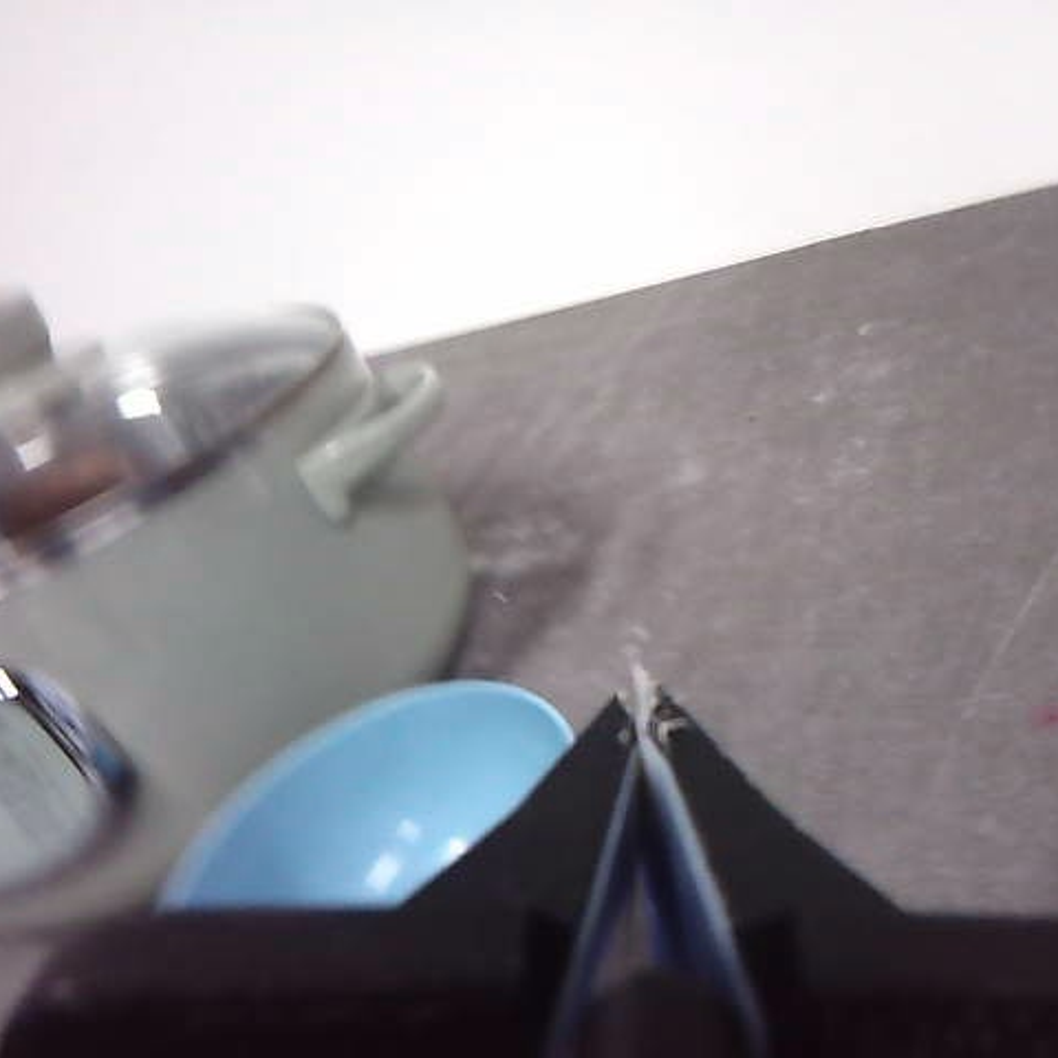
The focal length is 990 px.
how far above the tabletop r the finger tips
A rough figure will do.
I'd estimate 14 centimeters.

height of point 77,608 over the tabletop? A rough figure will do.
Its height is 12 centimeters.

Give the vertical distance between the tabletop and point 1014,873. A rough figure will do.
Its height is 0 centimeters.

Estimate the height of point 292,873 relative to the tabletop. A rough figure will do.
It's 3 centimeters up.

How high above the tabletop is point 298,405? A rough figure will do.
It's 13 centimeters up.

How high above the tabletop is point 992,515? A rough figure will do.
Its height is 0 centimeters.

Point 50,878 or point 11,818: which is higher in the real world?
Point 11,818 is higher.

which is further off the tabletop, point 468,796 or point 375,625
It's point 375,625.

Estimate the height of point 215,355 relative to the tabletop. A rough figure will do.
It's 13 centimeters up.

